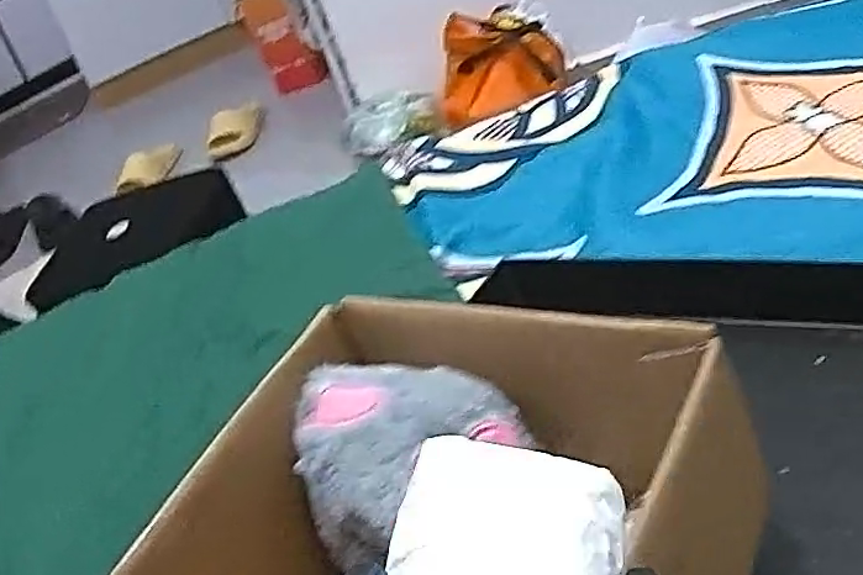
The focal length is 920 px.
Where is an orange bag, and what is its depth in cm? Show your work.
Position in the image: (508, 61)
Opposite edges: (447, 72), (563, 57)
Size in the image = √((563 − 447)² + (72 − 57)²) = 117 px
Real size ≈ 19.0 cm
Depth = focal length × real size / size in the image = 920 × 19.0 / 117 = 149.4 cm
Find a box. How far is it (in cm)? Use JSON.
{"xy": [645, 400], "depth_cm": 29.7}
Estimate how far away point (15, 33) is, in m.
2.82
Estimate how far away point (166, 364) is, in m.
0.56
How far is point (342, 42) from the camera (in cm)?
150.7
